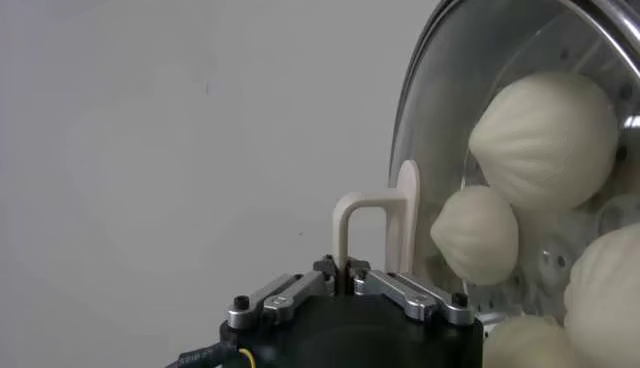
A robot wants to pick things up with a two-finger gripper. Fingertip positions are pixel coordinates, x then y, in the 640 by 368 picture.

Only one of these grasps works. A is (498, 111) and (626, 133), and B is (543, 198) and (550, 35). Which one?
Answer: A

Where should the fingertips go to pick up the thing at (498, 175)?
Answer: [[534, 63], [546, 223]]

